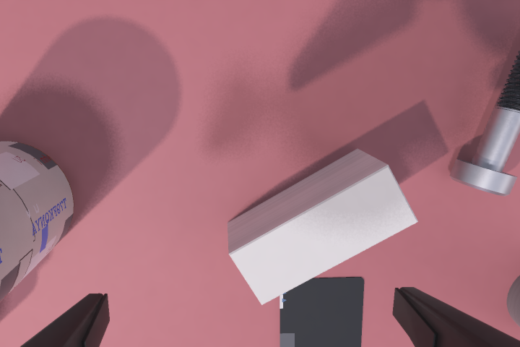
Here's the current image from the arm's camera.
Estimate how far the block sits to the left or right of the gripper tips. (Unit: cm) right by 4.0
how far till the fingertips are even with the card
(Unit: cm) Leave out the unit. 11.4
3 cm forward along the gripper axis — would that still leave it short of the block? yes
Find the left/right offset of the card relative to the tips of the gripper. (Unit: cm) right by 6.0
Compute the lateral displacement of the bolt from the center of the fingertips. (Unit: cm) right by 14.0
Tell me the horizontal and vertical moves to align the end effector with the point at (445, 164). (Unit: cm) right by 12.7 and up by 2.3
